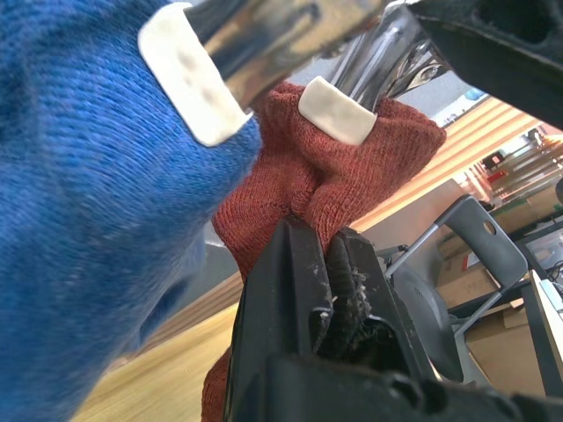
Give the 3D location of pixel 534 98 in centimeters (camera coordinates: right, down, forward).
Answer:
(5.1, -2.2, 6.8)

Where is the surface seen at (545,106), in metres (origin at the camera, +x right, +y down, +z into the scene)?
(0.054, -0.021, 0.070)

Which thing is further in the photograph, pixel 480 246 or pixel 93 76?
pixel 480 246

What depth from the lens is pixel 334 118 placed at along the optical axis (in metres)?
0.100

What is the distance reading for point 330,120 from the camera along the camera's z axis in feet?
0.327

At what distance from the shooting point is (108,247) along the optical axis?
0.069 metres

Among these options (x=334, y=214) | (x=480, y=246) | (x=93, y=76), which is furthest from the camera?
(x=480, y=246)

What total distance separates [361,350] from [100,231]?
0.054 meters

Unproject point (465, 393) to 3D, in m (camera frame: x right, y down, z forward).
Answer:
(0.027, 0.027, 0.050)

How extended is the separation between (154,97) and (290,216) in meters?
0.050

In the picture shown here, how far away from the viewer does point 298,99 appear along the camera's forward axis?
103mm

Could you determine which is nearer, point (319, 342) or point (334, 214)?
point (319, 342)

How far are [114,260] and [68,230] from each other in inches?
0.43

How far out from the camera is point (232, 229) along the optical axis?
113mm

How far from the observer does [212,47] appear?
6.4 centimetres

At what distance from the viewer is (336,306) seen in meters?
0.068

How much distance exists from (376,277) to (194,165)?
0.044 meters

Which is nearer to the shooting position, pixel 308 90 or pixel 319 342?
pixel 319 342

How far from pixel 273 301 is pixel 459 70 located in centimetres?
6.8

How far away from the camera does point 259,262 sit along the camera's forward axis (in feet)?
0.247

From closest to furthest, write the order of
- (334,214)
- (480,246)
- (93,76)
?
(93,76), (334,214), (480,246)

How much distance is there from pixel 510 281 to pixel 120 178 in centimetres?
131.8

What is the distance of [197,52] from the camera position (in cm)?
6.4
